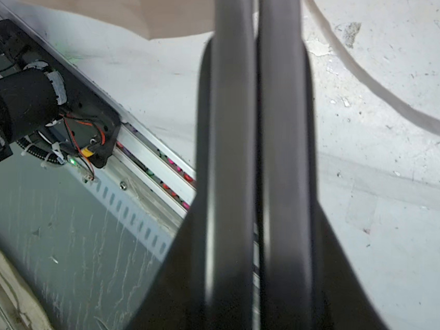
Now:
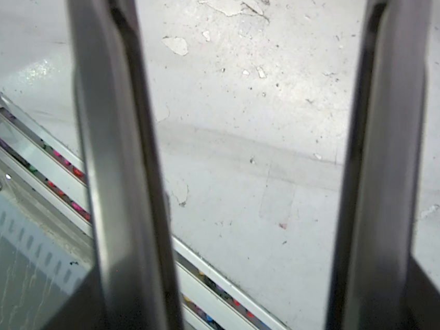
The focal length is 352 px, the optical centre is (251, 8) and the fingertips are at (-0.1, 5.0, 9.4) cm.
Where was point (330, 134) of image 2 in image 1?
[408, 155]
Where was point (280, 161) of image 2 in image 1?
[364, 176]
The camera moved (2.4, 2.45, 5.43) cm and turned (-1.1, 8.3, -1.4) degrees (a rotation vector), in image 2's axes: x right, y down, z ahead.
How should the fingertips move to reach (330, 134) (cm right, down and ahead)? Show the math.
In image 1: (408, 155)
Lens distortion: small
Corrected for the turn = (408, 155) rotated by (1.1, -8.3, 1.4) degrees = (346, 143)
Disparity in x = 346 − 330 = 16 px
Pixels from centre = 346 − 251 = 95 px
Depth = (focal length × move right − pixels from centre × move ahead) / disparity = (352 × 2.4 − 95 × 5.43) / 16 = (844.8 − 515.85) / 16 = 328.95 / 16 = 20.6 cm
Right of the camera ≈ 4.6 cm
Down from the camera ≈ 6.9 cm
Offset = (right, down, depth) − fingertips = (4.6, 6.9, 20.6) − (-0.1, 5.0, 9.4) = (4.7, 1.9, 11.2) cm
Between the fingers? no
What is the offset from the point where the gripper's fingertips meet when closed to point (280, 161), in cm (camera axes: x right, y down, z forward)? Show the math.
In image 1: (364, 176)
Lens distortion: small
Corrected for the turn = (364, 176) rotated by (1.1, -8.3, 1.4) degrees = (305, 164)
Disparity in x = 305 − 280 = 25 px
Pixels from centre = 305 − 251 = 54 px
Depth = (focal length × move right − pixels from centre × move ahead) / disparity = (352 × 2.4 − 54 × 5.43) / 25 = (844.8 − 293.22) / 25 = 551.58 / 25 = 22.1 cm
Right of the camera ≈ 1.8 cm
Down from the camera ≈ 9.0 cm
Offset = (right, down, depth) − fingertips = (1.8, 9.0, 22.1) − (-0.1, 5.0, 9.4) = (1.9, 4.0, 12.7) cm
Between the fingers? no
